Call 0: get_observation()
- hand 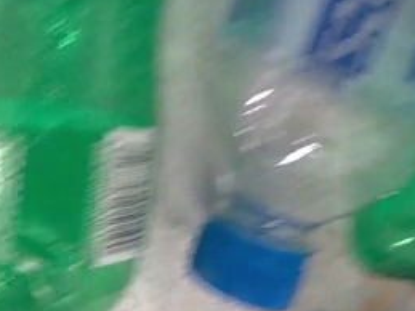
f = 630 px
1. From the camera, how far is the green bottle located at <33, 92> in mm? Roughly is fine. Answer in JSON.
{"estimate_mm": 133}
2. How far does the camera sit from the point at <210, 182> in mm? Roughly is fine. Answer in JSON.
{"estimate_mm": 201}
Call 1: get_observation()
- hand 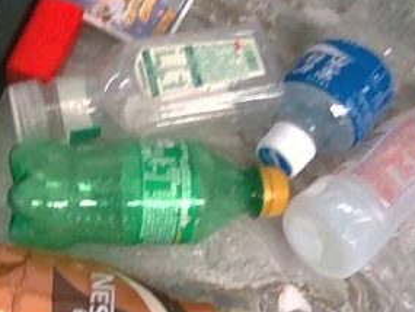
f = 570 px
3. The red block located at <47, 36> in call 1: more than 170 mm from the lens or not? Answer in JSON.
{"estimate": true}
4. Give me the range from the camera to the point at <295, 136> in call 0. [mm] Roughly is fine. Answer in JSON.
{"estimate_mm": 152}
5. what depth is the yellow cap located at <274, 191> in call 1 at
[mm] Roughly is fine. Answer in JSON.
{"estimate_mm": 339}
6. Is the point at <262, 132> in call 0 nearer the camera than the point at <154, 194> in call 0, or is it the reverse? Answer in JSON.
{"estimate": "point at <262, 132> in call 0"}
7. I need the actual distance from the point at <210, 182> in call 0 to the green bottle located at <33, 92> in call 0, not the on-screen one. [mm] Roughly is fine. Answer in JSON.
{"estimate_mm": 80}
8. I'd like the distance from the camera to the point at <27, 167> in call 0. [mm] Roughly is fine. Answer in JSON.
{"estimate_mm": 134}
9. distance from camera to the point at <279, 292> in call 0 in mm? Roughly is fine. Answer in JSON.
{"estimate_mm": 170}
